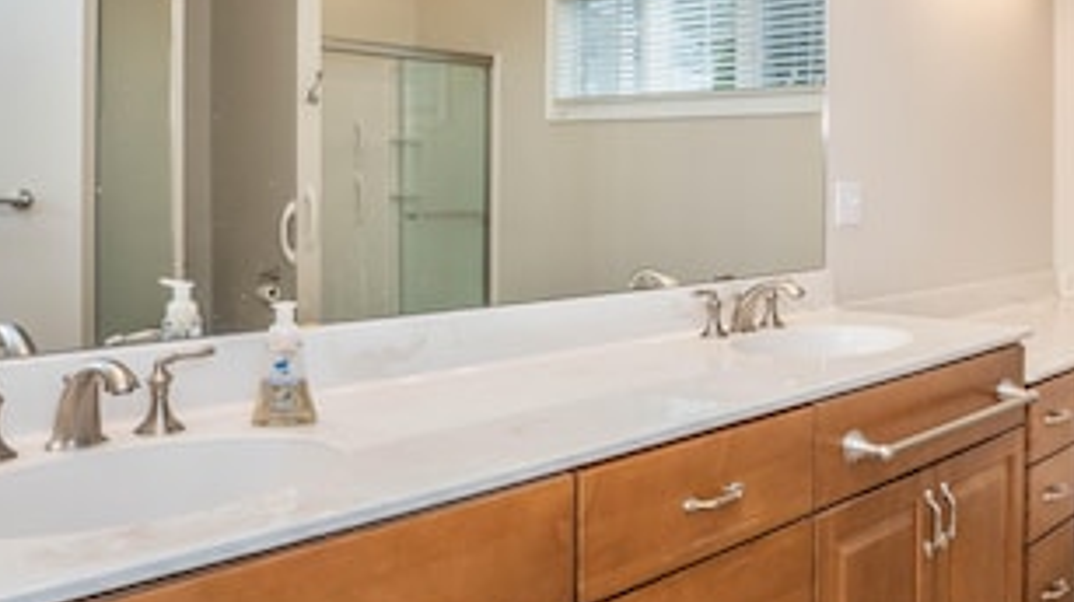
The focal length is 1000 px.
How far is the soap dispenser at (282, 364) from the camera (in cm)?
138.2
